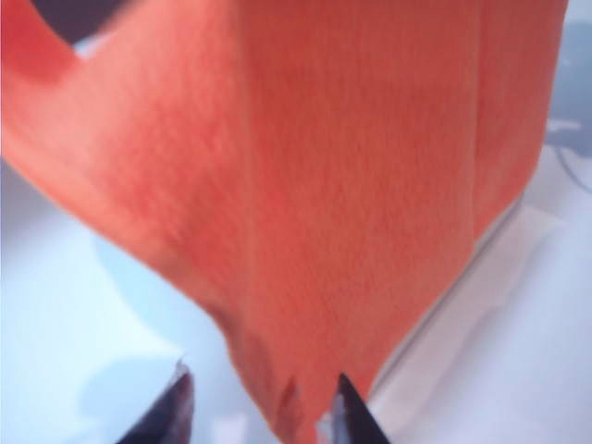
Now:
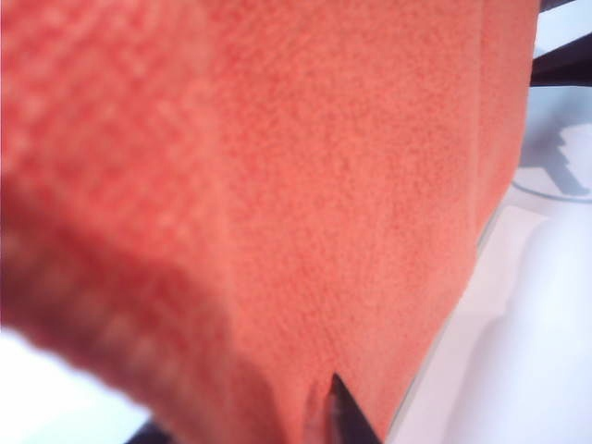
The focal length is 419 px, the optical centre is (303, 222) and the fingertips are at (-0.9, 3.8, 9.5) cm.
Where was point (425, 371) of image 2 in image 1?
[420, 339]
